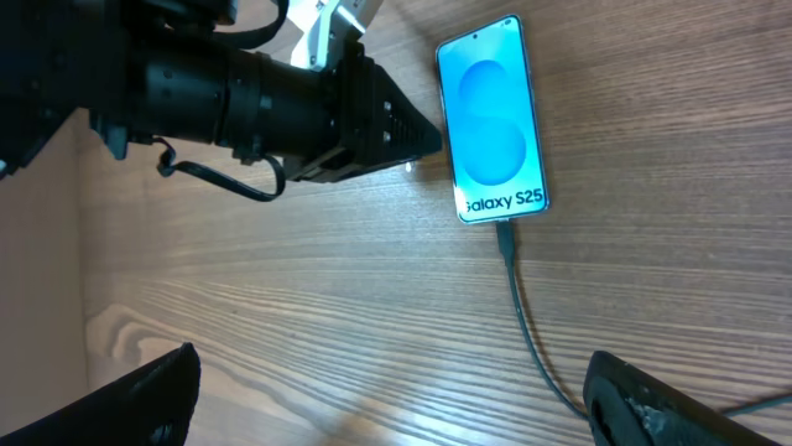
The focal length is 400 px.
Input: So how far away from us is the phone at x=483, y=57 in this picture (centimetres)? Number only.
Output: 30.7
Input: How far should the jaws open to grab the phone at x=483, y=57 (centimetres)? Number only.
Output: 6.9
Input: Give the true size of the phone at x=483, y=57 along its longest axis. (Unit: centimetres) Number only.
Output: 14.7
